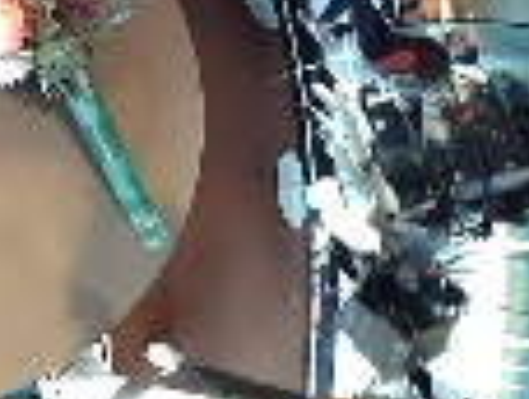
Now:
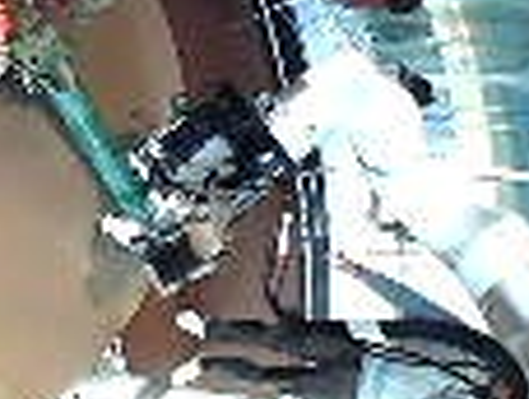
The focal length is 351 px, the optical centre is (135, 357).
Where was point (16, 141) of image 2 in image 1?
[32, 141]
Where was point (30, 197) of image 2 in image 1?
[36, 190]
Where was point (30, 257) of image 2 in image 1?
[27, 244]
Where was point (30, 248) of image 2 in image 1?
[28, 235]
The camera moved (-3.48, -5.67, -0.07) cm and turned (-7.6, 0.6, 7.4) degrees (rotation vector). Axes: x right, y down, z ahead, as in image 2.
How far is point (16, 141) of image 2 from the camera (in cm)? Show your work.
Match in image 1: (32, 141)
Lens distortion: too large to triangulate
Depth ≈ 33.8 cm
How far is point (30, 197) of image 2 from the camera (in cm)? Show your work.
Match in image 1: (36, 190)
Lens distortion: too large to triangulate
Depth ≈ 36.5 cm
